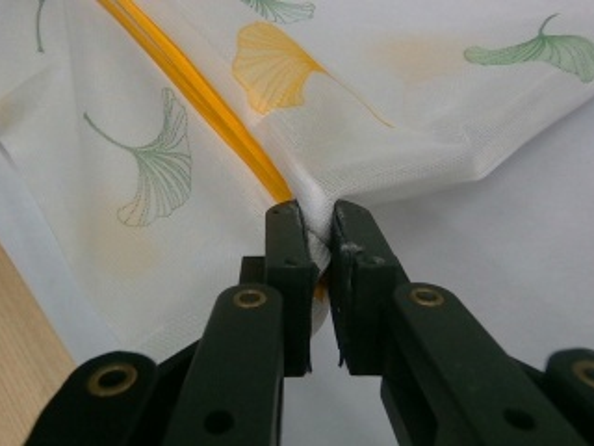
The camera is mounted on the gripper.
How far from the camera would you say the orange zipper @ 195,91 is?

159 mm.

Please determine how far apart the surface at 95,318 and the orange zipper @ 195,91 are.

103 mm.

how about the surface at 95,318, is it farther than 100 mm from the camera
(Y/N)

Y.

From this vantage point, how far off is the surface at 329,184?

108 mm.

Report the depth value at the surface at 91,272.

175 mm.

Distance, the surface at 91,272 to the surface at 422,149?

146 mm.

